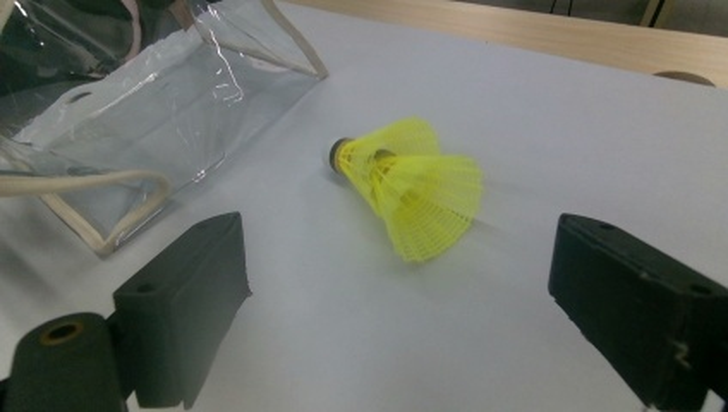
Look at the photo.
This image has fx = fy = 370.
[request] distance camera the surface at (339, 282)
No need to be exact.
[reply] 0.22 metres
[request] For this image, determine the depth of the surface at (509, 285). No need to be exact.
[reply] 0.20 metres
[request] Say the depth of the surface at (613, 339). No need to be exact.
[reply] 0.08 metres
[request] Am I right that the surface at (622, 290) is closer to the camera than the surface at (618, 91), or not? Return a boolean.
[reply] true
